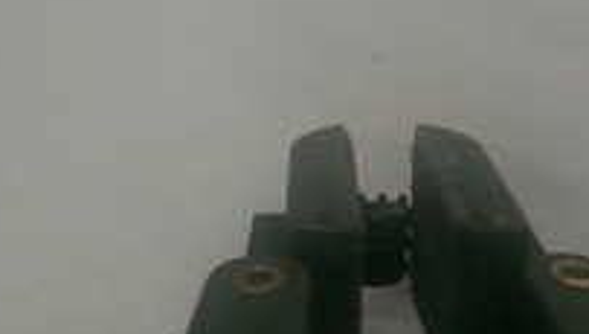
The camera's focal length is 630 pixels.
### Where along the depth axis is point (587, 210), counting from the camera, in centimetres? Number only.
11.8

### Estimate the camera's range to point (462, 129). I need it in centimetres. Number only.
13.0

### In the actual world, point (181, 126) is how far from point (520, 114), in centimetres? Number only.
7.3

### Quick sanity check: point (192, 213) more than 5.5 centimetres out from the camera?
yes

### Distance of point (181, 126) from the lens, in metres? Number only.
0.142

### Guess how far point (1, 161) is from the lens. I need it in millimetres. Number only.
146

